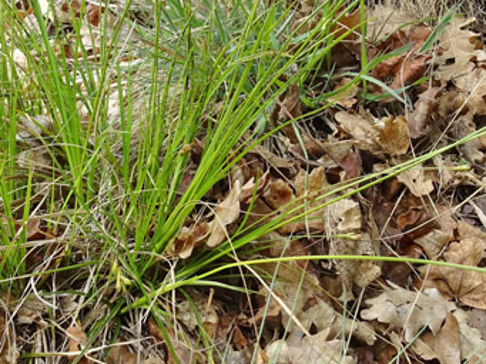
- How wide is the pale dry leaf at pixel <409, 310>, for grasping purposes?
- About 4.5 centimetres
